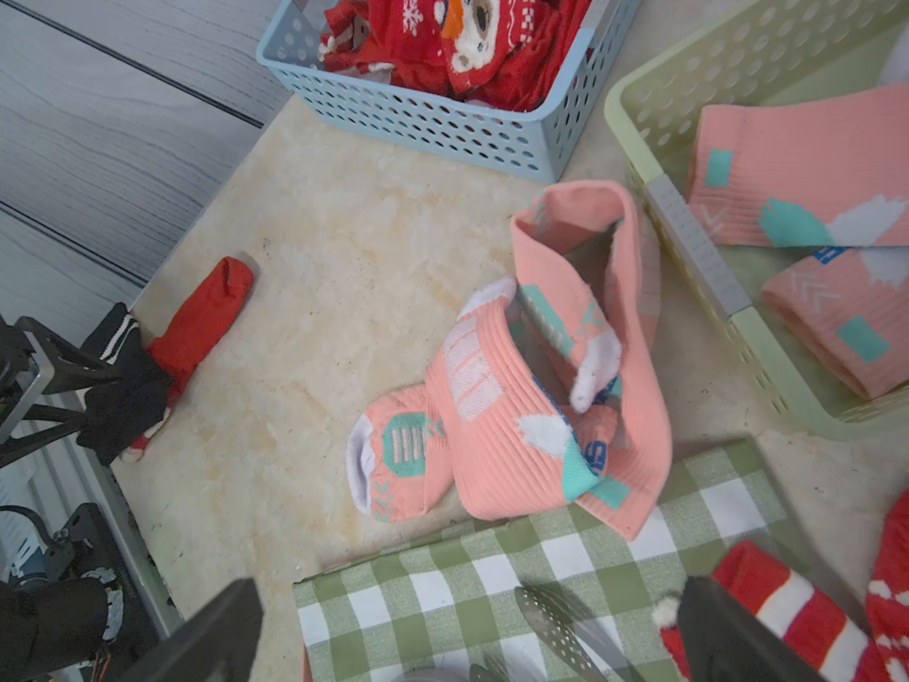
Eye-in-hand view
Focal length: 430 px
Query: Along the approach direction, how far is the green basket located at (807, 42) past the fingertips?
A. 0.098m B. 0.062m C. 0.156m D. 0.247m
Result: D.
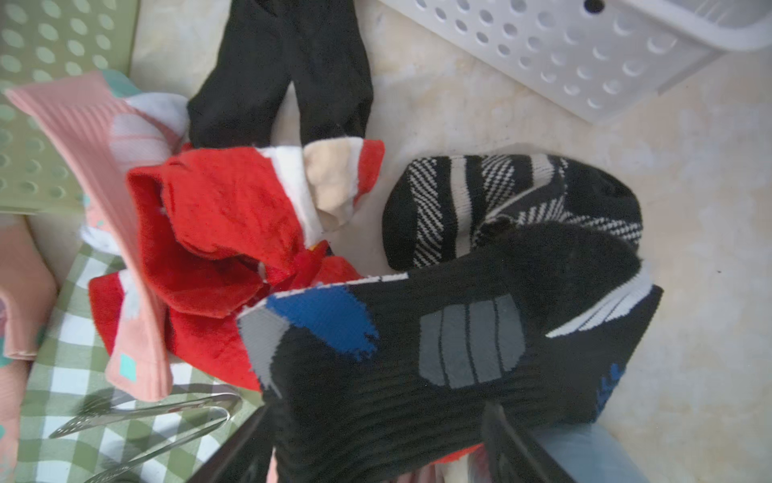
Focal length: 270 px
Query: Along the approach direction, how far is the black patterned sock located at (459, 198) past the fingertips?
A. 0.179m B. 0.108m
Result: B.
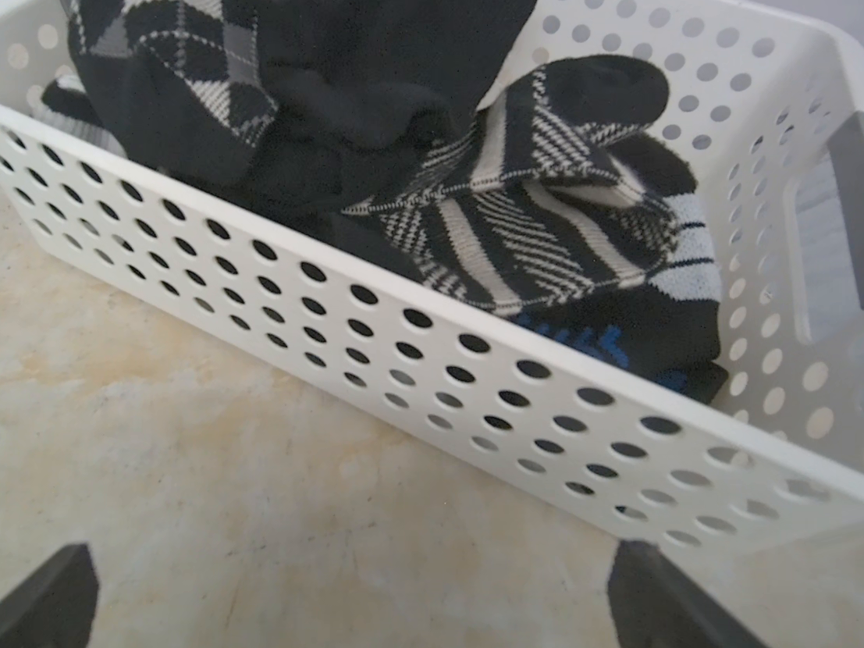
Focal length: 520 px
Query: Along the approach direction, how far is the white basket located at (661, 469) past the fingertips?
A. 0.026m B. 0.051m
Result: A.
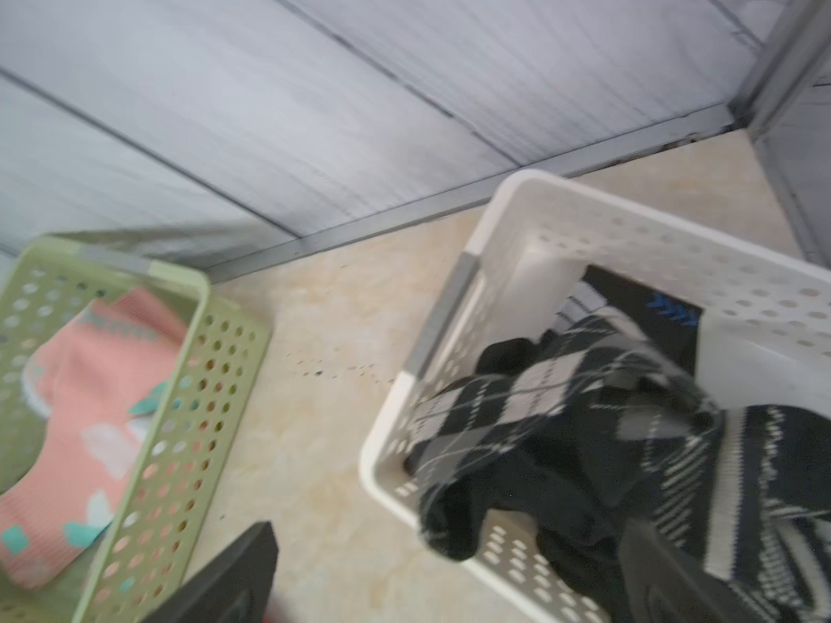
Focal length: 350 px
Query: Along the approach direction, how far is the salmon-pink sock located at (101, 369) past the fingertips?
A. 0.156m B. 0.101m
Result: A.
